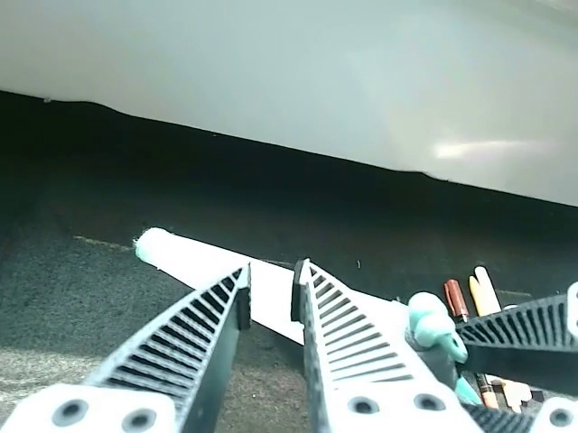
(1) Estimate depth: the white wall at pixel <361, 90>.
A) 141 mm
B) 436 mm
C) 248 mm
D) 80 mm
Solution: B
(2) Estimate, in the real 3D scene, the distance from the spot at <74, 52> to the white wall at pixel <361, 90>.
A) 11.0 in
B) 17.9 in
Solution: A
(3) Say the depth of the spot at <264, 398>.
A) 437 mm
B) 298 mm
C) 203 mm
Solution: B
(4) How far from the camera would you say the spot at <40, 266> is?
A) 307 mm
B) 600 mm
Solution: A
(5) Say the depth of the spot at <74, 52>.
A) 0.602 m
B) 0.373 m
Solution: B
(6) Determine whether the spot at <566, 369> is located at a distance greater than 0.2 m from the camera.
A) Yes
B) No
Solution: B
